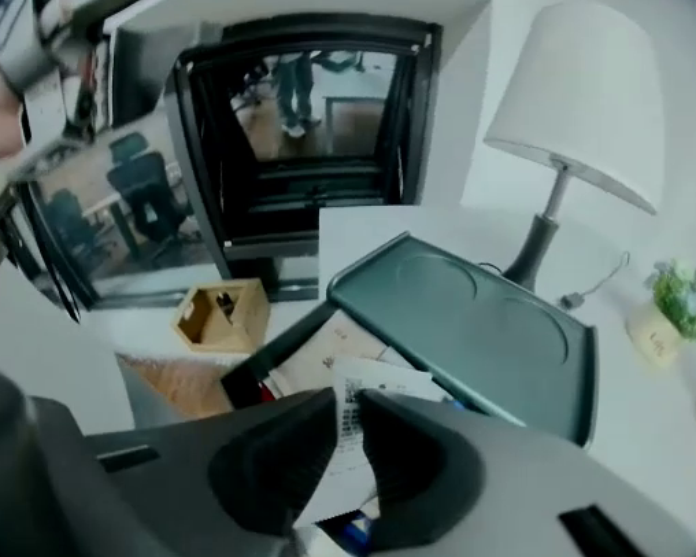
**closest to cam between the spot at (461,295) and the dark green box located at (467,324)?**
dark green box located at (467,324)

**closest to cam between the spot at (503,283) and the spot at (493,324)?**
spot at (493,324)

**closest to cam between the spot at (421,272) and the spot at (407,224)?**
spot at (421,272)

**For this image, determine the depth of the spot at (281,232). Report lengths in centimeters.**
91.3

**Camera distance of the spot at (191,383)? Report lengths in centimeters.**
77.2

